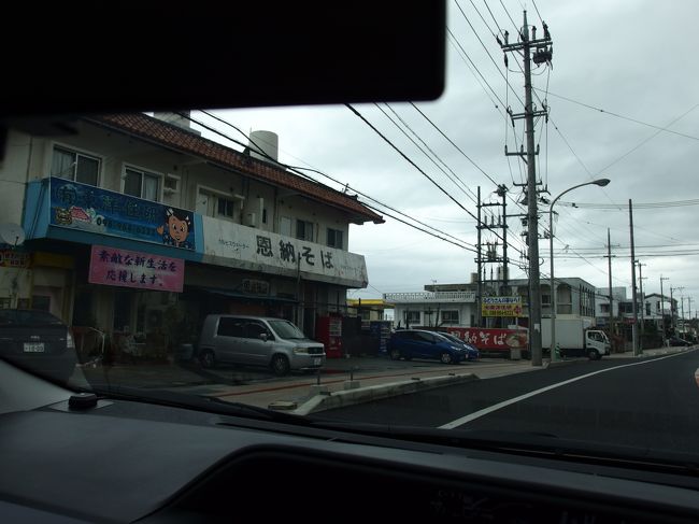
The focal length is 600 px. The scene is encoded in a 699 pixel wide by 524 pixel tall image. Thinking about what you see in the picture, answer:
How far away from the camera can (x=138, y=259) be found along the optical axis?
1587cm

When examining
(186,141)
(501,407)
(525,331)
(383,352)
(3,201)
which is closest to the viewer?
(501,407)

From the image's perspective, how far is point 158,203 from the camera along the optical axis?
54.7ft

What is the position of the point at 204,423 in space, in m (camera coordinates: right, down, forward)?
(-0.87, 0.97, 3.62)

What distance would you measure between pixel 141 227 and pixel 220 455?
14.0 m

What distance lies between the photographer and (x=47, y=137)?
2.01m

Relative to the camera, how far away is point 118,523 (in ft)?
9.06

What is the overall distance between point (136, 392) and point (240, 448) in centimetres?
173

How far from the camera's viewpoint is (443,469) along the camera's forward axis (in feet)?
8.54

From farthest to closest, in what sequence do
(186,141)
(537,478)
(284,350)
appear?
(186,141), (284,350), (537,478)

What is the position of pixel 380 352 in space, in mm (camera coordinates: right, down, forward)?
(1432, 4220, 28219)

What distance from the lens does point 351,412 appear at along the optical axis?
6477 mm

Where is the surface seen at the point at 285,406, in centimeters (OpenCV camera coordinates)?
(-59, 133, 559)

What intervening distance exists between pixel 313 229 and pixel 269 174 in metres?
3.82

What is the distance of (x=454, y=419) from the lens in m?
6.14

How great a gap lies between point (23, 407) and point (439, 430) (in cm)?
273

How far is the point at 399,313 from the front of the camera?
6166cm

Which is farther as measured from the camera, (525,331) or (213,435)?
(525,331)

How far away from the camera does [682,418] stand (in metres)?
6.07

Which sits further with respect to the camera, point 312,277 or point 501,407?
point 312,277

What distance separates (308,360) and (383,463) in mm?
13028

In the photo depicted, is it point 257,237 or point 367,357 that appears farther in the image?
point 367,357

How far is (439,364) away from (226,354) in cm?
1228
